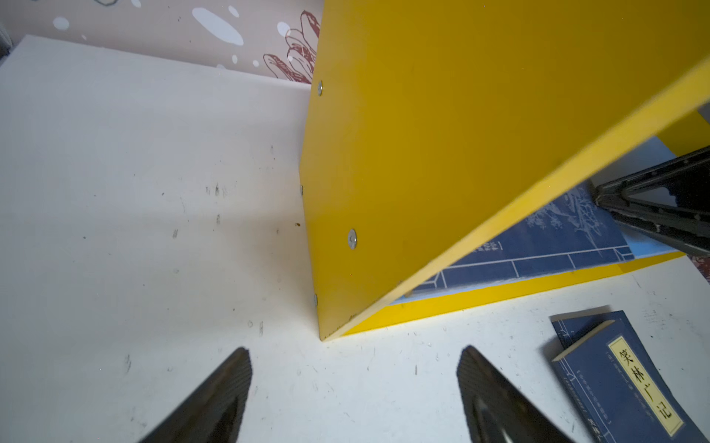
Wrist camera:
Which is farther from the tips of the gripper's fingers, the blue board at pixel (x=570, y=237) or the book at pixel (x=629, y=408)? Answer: The book.
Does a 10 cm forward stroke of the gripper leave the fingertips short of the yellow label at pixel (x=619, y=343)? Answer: Yes.
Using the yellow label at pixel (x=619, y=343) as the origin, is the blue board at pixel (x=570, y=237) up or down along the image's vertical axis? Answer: Up.
